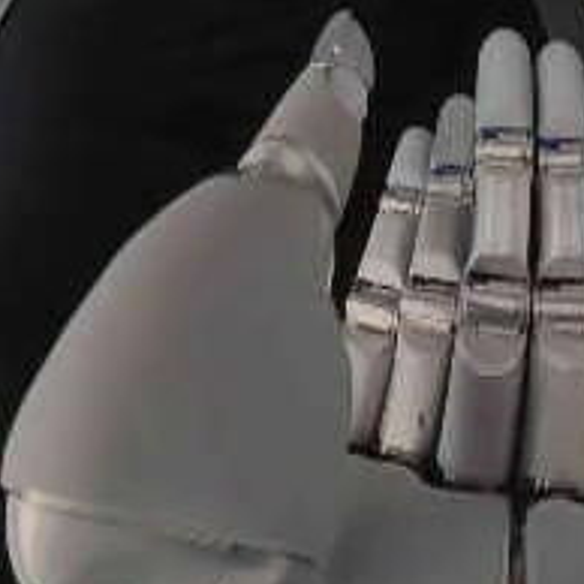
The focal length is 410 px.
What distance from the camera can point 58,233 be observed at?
2.618 feet

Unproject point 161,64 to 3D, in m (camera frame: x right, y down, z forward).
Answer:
(-0.315, -0.427, 0.893)

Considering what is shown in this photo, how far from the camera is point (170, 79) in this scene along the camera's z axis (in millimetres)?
870

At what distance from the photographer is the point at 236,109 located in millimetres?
801

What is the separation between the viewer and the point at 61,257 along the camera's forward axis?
2.551 ft

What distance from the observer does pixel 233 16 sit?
0.891 metres

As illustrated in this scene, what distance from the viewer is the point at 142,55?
0.917 meters

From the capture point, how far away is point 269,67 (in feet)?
2.676

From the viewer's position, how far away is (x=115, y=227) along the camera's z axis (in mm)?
774

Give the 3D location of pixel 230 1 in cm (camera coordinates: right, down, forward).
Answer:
(-15.5, -57.1, 91.1)

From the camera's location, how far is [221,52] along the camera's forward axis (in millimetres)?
861

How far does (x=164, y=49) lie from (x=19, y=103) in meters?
0.474

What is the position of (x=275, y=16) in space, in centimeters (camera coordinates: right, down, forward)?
(-3.8, -50.4, 86.1)
